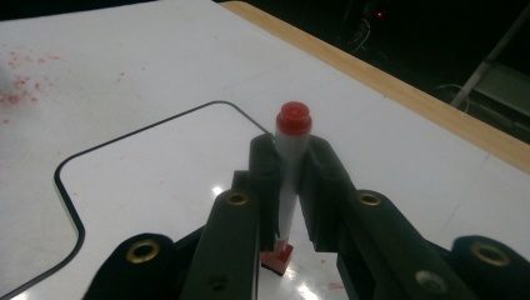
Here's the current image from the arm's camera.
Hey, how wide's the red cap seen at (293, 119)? 1.1 centimeters
